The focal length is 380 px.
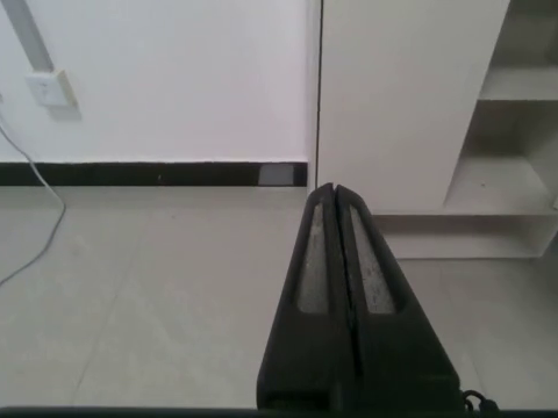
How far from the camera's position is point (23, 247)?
913 mm

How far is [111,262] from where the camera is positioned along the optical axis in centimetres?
86.8

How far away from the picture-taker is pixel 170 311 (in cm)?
77.0

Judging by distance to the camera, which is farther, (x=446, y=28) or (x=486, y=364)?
(x=486, y=364)

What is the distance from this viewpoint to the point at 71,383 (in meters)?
0.672

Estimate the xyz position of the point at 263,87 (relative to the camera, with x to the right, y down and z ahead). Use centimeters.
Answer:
(-3.6, -28.3, 89.3)

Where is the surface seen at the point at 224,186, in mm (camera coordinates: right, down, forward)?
(-147, -62, 1053)

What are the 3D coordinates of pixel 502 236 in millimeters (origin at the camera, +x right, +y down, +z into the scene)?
(533, 65, 867)

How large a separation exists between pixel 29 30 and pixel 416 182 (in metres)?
0.853

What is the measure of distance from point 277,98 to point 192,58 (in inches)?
8.15

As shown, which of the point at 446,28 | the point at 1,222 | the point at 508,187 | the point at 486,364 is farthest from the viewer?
the point at 1,222

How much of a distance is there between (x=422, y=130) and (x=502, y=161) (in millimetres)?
359

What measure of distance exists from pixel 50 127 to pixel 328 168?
72.6 centimetres

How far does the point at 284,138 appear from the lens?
0.977 m

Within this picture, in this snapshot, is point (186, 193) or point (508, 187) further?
point (186, 193)

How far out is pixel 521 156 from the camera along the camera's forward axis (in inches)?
34.35

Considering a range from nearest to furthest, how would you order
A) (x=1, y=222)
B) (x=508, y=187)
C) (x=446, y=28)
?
(x=446, y=28) → (x=508, y=187) → (x=1, y=222)

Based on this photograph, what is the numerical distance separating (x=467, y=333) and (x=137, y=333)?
640 millimetres

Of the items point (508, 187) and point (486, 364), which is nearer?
point (486, 364)

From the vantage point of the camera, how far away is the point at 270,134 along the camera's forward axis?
3.178 ft

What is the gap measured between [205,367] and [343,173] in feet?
1.410

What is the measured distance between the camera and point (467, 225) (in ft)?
2.920

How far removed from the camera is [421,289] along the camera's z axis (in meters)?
0.795
